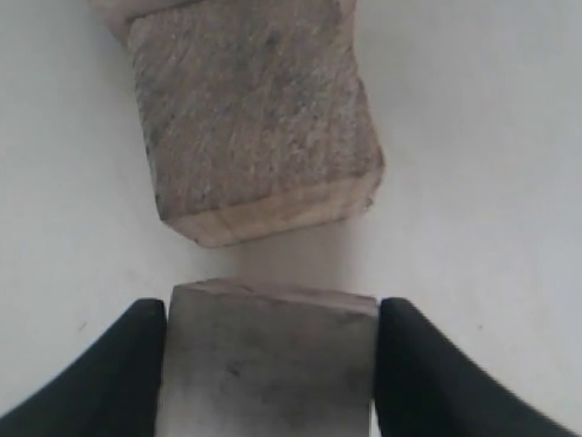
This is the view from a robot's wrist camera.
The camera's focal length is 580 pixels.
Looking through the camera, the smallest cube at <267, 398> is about 105 millimeters away.
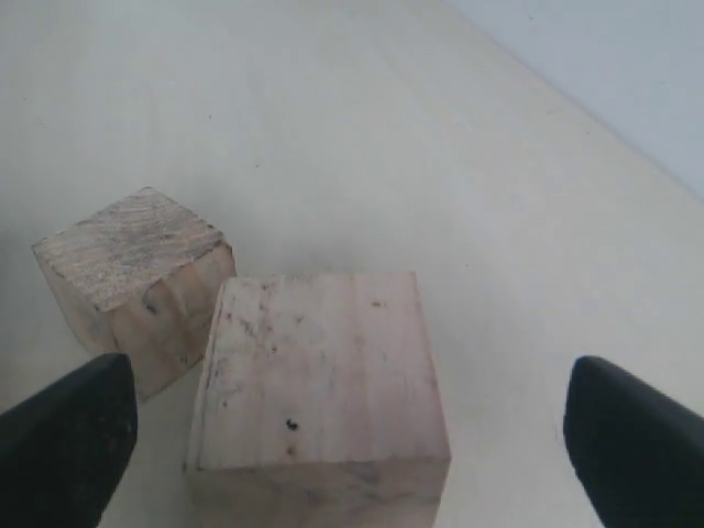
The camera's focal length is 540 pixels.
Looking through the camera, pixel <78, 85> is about 396 millimeters away.
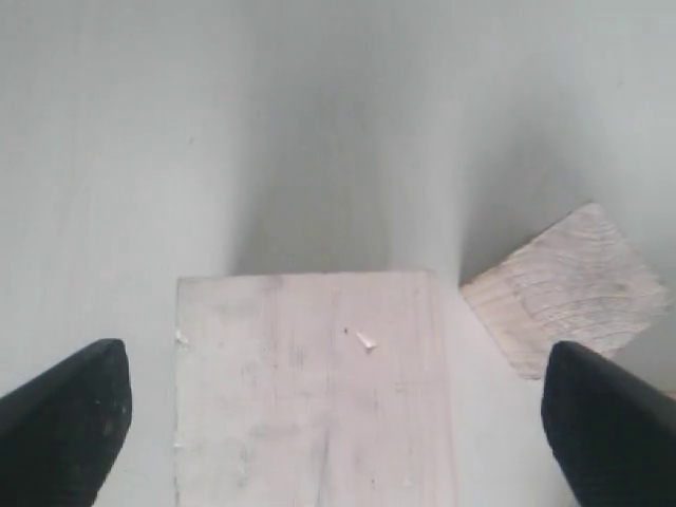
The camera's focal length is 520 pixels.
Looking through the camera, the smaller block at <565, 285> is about 192 millimeters away.
